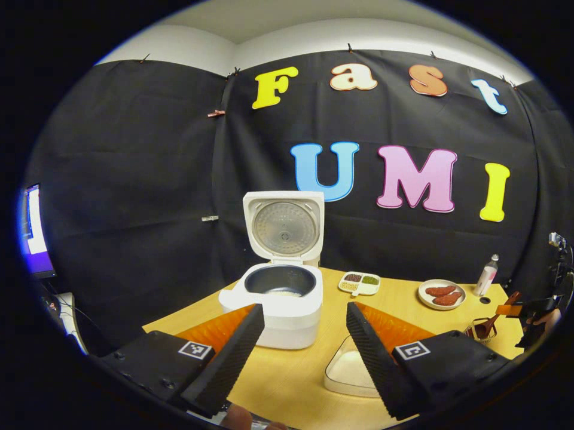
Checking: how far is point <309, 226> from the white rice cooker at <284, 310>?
11.8 inches
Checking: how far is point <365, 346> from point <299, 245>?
20.4 inches
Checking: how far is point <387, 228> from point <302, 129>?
25.8 inches
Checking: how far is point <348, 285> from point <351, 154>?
24.5 inches
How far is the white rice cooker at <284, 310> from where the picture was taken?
13.1 inches
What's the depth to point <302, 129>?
33.5 inches
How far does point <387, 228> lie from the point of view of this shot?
28.2 inches
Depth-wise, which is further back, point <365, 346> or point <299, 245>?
point <299, 245>
